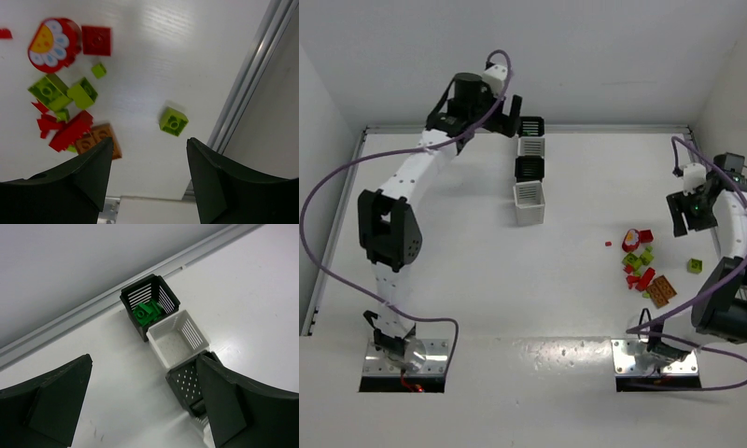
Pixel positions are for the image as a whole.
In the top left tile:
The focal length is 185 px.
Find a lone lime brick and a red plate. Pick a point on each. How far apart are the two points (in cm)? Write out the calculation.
Lone lime brick: pixel (173, 121), depth ≈ 27.0 cm
Red plate: pixel (96, 41), depth ≈ 21.0 cm
Gap across the image ≈ 13.4 cm
Depth gap = 27.0 − 21.0 = 6.0 cm
Straight-line distance = √(gap across the image² + depth gap²) = √(13.4² + 6.0²) = 14.7 cm
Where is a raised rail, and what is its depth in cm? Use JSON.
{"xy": [247, 79], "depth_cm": 28.1}
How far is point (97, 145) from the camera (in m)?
0.122
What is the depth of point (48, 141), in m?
0.290
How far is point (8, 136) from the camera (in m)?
0.277
